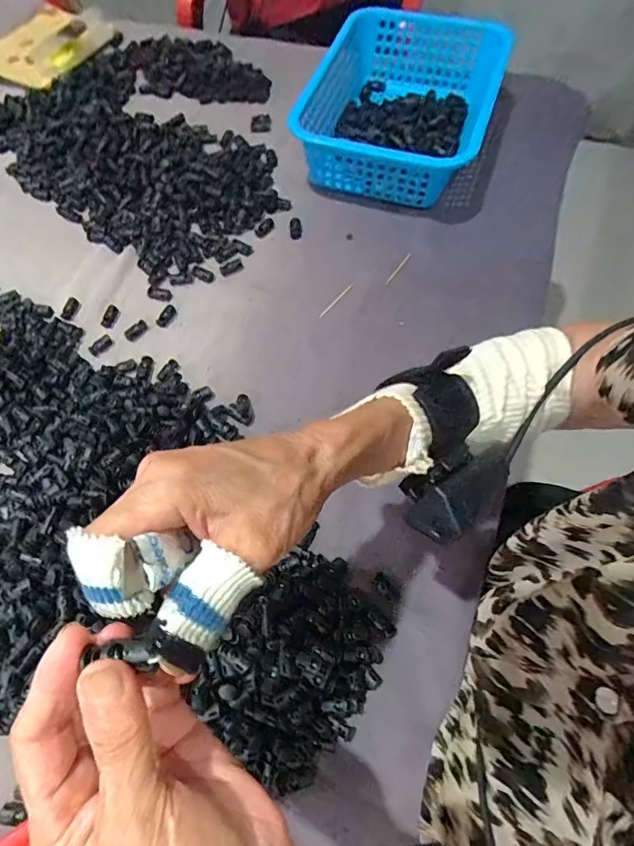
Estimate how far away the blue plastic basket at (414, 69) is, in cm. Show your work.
Opposite edges: (425, 13), (367, 199)
Physical size: about 25.3 cm
Size in pixels = sqrt((425 - 367)^2 + (199 - 13)^2) = 195 px
Focal length: about 460 px
Depth = focal length * physical size / size in pixels = 460 * 25.3 / 195 = 59.7 cm
